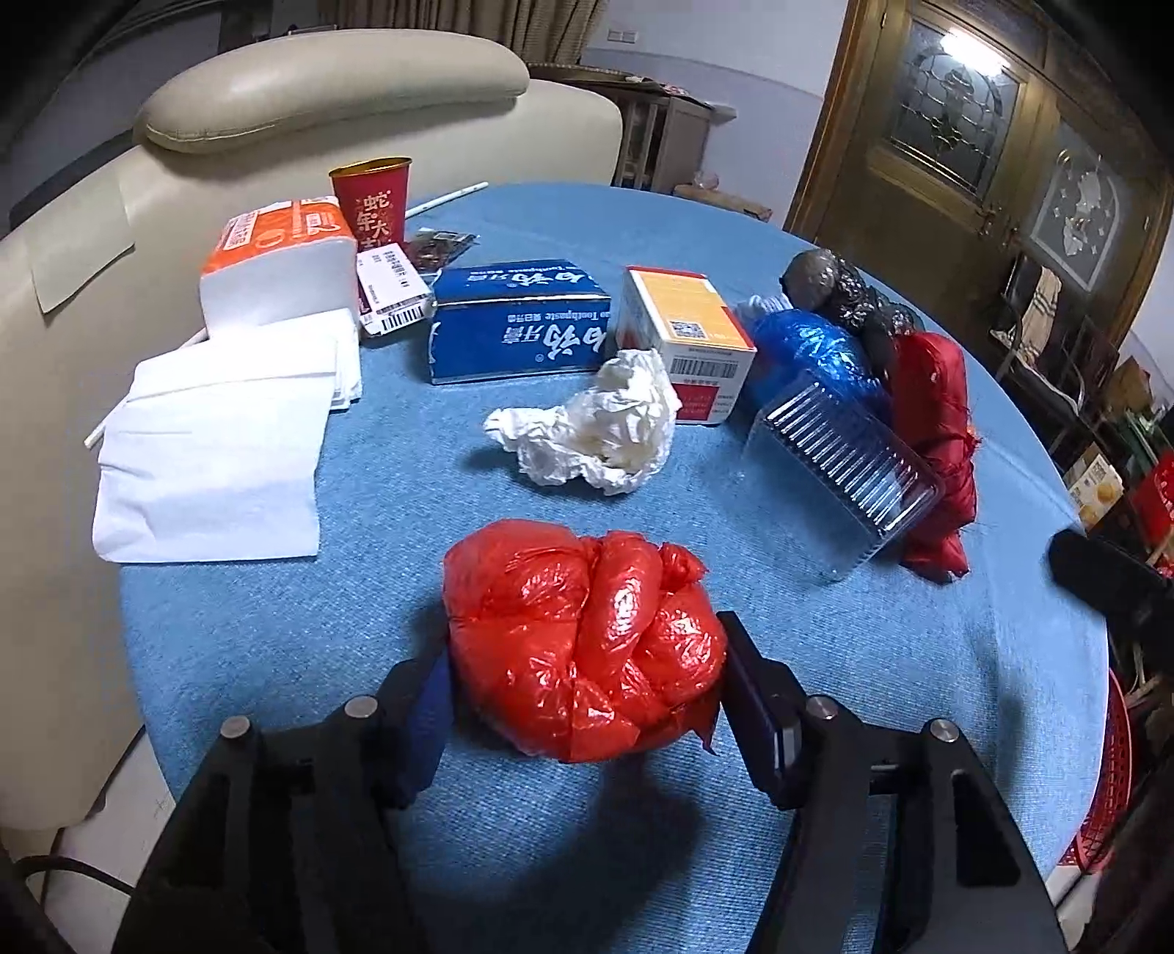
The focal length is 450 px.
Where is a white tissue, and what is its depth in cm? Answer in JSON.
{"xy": [609, 439], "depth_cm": 16.3}
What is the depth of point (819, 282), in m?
0.204
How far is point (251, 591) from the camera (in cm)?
13.2
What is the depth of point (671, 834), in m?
0.106
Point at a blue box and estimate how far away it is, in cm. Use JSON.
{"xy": [503, 319], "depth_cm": 20.4}
